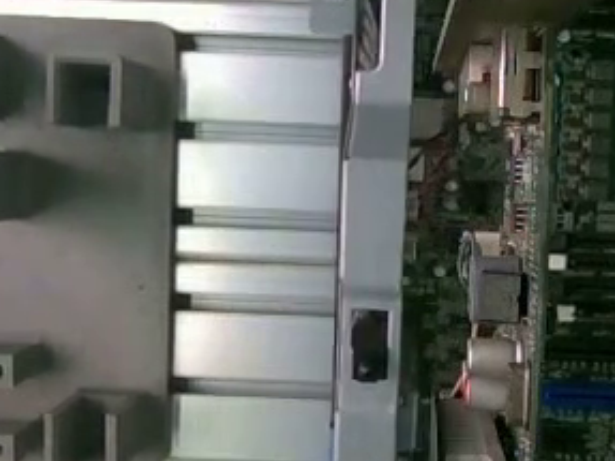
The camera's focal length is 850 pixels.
How much distance separates the camera from point (50, 149)?
a) 75.9 centimeters
b) 40.1 centimeters
c) 143.4 centimeters

b) 40.1 centimeters

Point (391, 219) nearer to the lens than point (241, 316)?
a) Yes
b) No

a) Yes

Tell me the distance from the viewpoint to point (448, 294).
a) 23.0 centimeters
b) 58.7 centimeters
c) 93.9 centimeters
d) 36.7 centimeters

d) 36.7 centimeters

I need the actual distance from point (448, 305) to point (564, 41), not the on-screen one.
a) 12.5 centimeters
b) 18.9 centimeters

a) 12.5 centimeters

Find the distance between point (564, 41) and the camera.
a) 57.8 centimeters
b) 35.3 centimeters

b) 35.3 centimeters

Where along the depth axis is point (431, 316), counting from the camera?
a) 70.8 centimeters
b) 37.0 centimeters

b) 37.0 centimeters

Depth estimate for point (448, 305), please.
a) 25.9 centimeters
b) 36.8 centimeters

b) 36.8 centimeters

